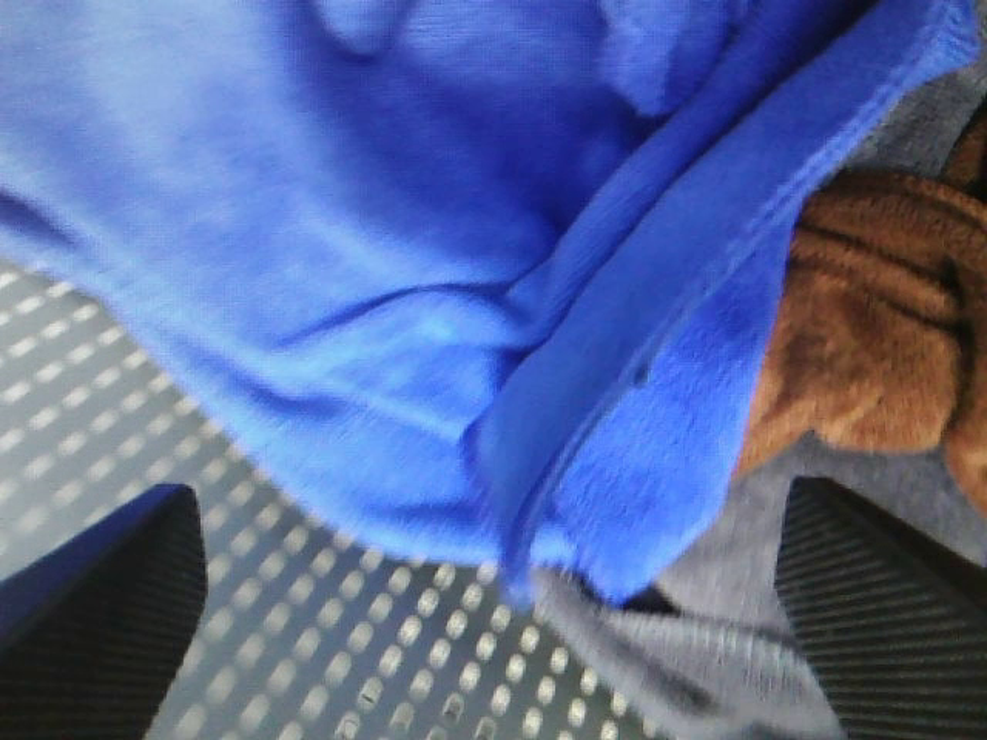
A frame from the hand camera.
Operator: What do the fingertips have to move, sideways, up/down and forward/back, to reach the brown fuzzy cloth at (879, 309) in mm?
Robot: 83mm to the right, 20mm up and 51mm forward.
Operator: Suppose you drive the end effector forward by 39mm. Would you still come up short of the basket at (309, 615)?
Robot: Yes
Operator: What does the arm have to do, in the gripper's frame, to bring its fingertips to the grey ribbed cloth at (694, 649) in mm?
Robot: Move 52mm to the right, 70mm down and 50mm forward.
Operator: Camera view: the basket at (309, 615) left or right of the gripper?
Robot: My answer: left.
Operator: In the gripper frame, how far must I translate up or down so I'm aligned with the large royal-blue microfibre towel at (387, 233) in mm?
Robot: Just 32mm up.
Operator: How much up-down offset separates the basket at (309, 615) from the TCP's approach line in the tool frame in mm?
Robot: 69mm down relative to the gripper axis.
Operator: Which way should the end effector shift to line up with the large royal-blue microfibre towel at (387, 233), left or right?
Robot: I'd say left.
